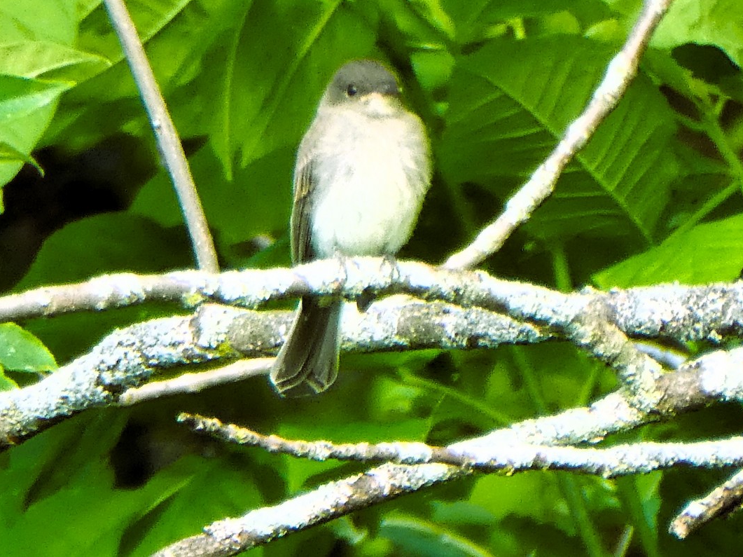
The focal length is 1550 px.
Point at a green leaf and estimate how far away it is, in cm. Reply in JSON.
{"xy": [533, 122], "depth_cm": 59.6}
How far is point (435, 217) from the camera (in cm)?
68.3
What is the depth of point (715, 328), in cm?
52.0
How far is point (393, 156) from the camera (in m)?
0.678
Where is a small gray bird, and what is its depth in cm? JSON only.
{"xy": [351, 204], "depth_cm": 68.8}
